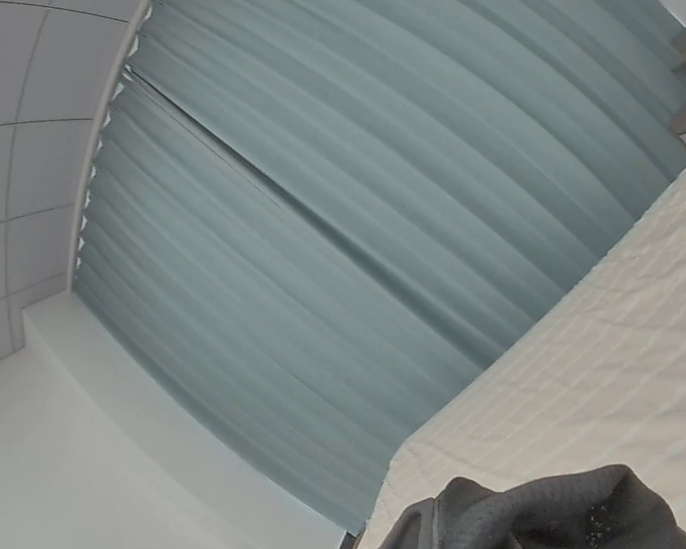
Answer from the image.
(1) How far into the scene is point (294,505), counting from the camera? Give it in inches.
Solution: approx. 87.1 inches
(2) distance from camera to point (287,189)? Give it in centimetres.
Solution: approx. 163.2 centimetres
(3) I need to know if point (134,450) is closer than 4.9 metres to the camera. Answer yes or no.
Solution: yes
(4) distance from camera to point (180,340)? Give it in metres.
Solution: approx. 2.217 metres
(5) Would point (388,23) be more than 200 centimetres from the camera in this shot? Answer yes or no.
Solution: no
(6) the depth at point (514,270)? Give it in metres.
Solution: approx. 1.306 metres
